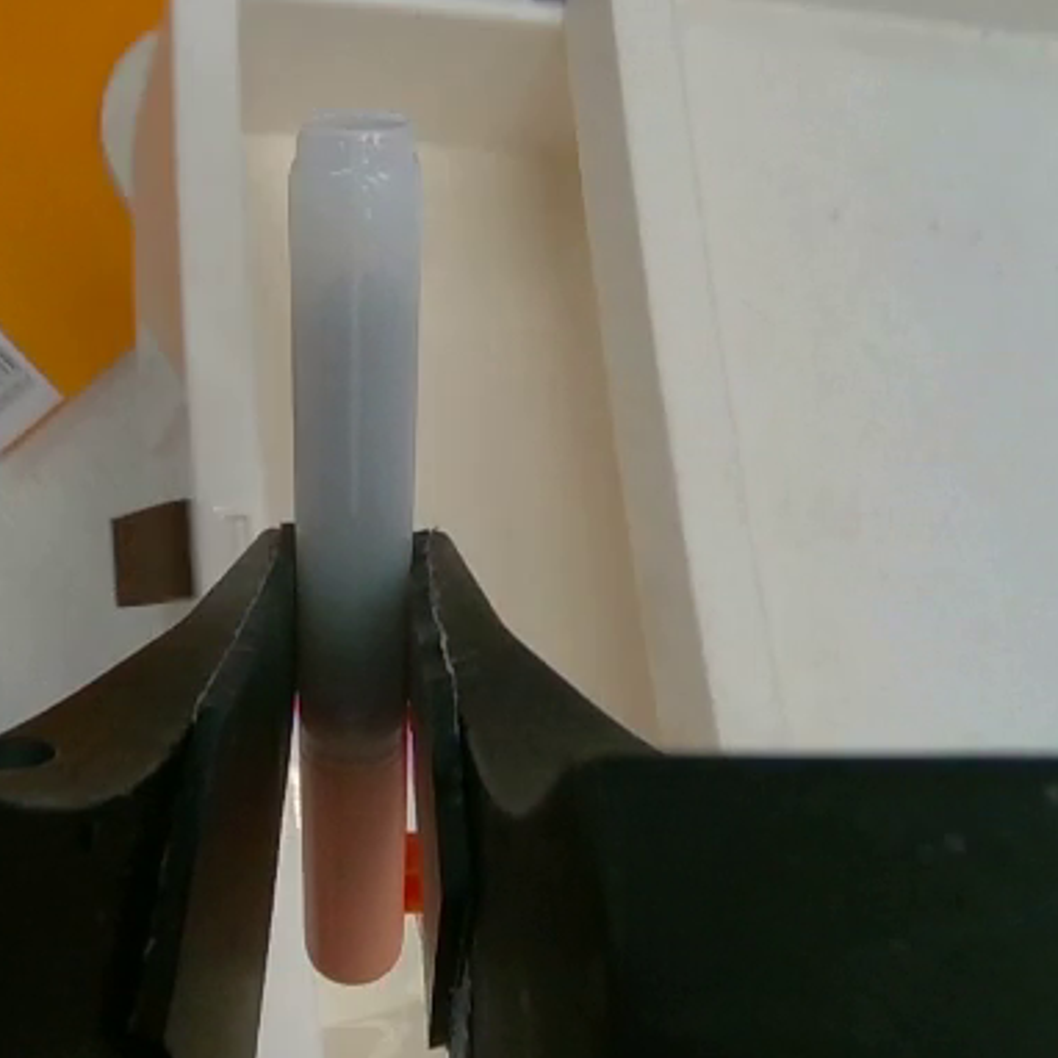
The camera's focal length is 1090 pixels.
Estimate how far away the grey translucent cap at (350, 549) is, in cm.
12.4
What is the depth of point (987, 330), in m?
0.265
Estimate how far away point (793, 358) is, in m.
0.241
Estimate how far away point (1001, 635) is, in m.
0.250
